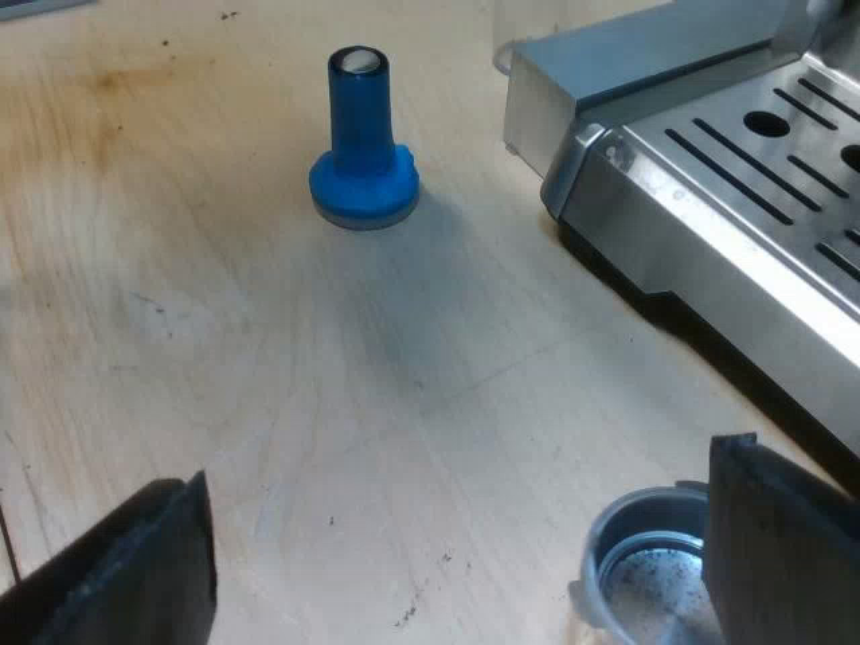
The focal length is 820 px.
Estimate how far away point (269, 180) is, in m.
0.395
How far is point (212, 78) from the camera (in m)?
0.452
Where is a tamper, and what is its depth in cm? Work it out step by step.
Pixel: (362, 135)
Edge pixels: (331, 57), (375, 227)
Apparent span = sqrt((375 - 331)**2 + (227 - 57)**2) = 176 px
True span ~ 7.5 cm
Distance = focal length * true span / apparent span = 820 * 7.5 / 176 = 34.9 cm
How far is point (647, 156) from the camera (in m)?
0.325
